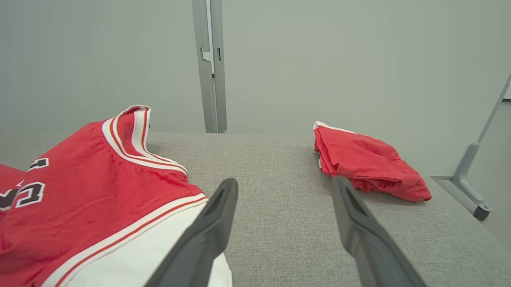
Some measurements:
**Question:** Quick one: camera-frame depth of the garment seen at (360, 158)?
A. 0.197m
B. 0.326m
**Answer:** B

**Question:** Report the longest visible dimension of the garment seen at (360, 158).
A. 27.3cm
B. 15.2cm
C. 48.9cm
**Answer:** B

